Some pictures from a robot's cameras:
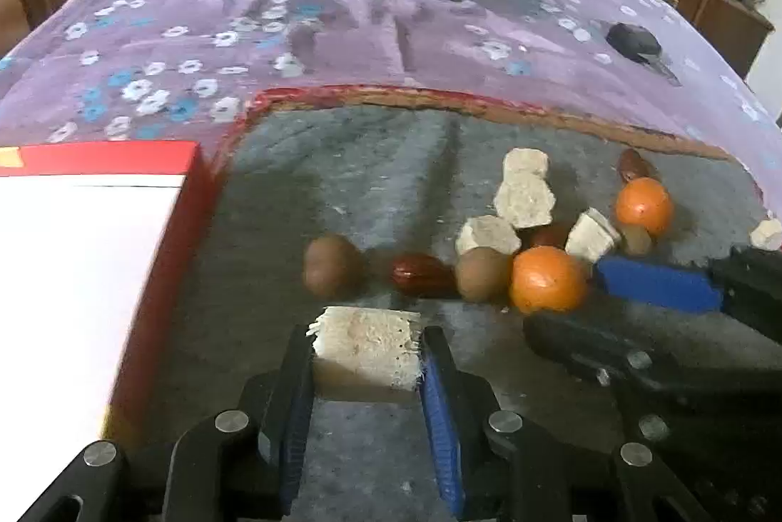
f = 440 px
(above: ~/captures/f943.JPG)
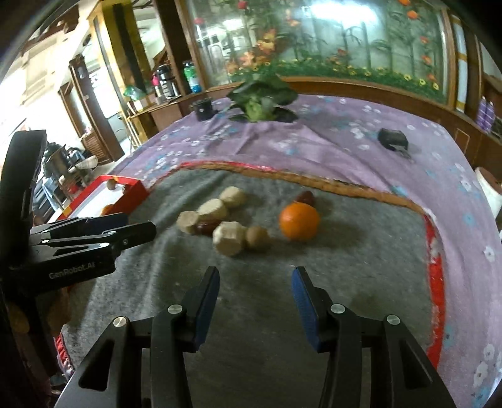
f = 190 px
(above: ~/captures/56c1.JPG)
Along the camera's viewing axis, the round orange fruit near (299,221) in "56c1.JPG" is 0.15 meters out.
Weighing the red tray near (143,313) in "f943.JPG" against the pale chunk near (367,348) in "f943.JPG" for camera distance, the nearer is the pale chunk.
